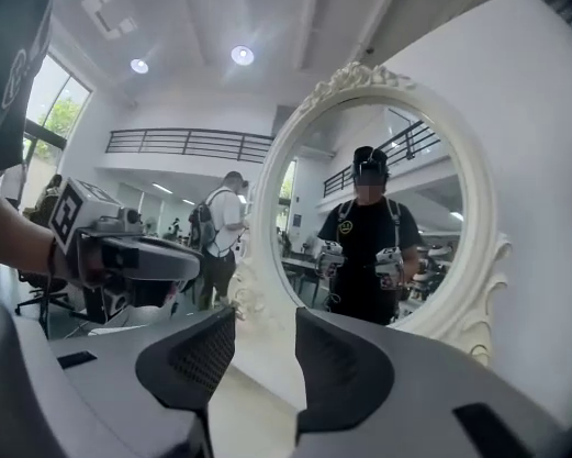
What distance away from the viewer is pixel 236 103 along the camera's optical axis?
3580mm

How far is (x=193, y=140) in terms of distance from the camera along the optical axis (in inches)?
131.23

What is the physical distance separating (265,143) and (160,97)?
11.233 ft

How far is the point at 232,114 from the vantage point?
11.642 feet

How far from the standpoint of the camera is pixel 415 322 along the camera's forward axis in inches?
9.88

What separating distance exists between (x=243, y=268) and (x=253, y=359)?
0.807 feet

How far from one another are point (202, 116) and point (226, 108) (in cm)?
65.7

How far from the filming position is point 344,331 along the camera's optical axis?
0.070 m

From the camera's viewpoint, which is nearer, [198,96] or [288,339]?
[288,339]

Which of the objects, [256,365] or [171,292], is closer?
[171,292]

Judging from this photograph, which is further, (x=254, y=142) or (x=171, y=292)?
(x=254, y=142)

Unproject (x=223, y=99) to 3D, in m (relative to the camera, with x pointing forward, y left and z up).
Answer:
(3.511, 1.580, 3.410)

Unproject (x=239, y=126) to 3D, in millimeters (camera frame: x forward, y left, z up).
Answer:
(3577, 1090, 2498)

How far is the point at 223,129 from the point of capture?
3.490m

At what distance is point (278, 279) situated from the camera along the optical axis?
424 mm

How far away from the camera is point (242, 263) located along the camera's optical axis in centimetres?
48.1

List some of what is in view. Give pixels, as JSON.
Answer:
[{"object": "backpack", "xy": [202, 226]}]

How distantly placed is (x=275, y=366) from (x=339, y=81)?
0.713 m
